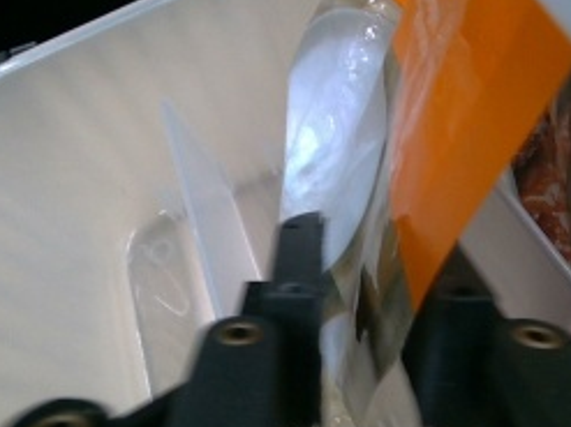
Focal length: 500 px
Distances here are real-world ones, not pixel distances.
Tell me the distance between pixel x=269, y=328 and pixel x=45, y=199. -> ~5.8 inches
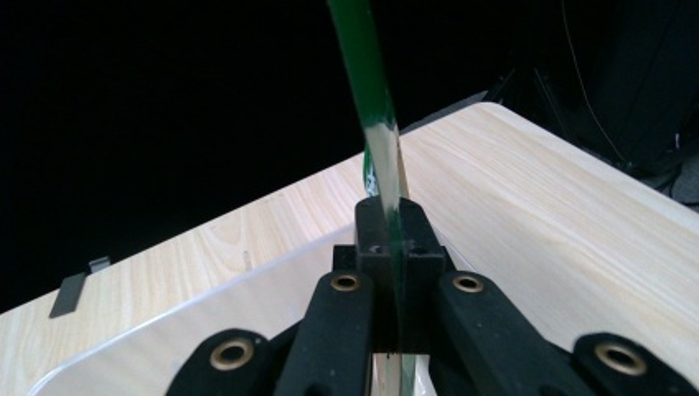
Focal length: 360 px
Tell me the distance between pixel x=305, y=274 and pixel x=620, y=159. -> ~50.5 inches
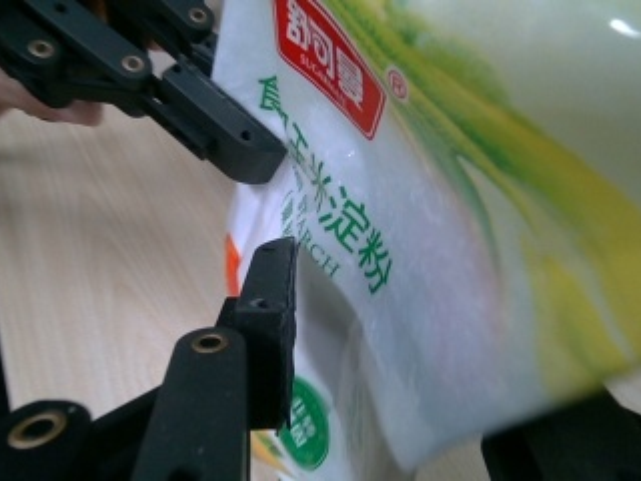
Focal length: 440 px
Tell me the distance between pixel x=241, y=155 and pixel x=233, y=347. -> ~2.7 inches
